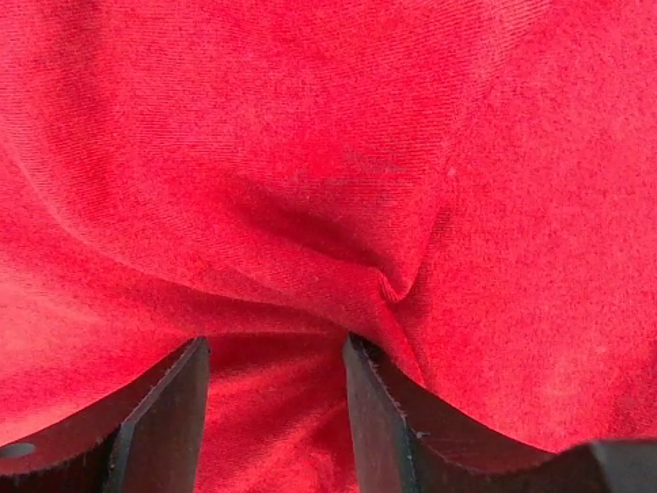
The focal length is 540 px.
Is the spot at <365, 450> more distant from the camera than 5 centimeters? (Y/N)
Y
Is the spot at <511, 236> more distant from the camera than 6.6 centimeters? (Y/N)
Y
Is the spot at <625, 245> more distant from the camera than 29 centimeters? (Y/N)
N
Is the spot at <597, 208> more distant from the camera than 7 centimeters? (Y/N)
Y
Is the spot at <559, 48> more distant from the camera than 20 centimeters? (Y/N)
N
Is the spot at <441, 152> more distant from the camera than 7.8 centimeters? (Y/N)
Y
